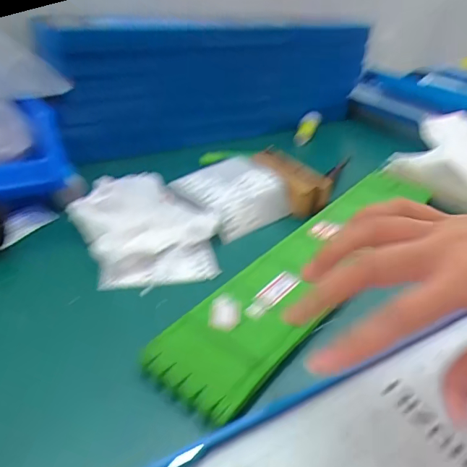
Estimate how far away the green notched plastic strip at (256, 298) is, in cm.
34.6
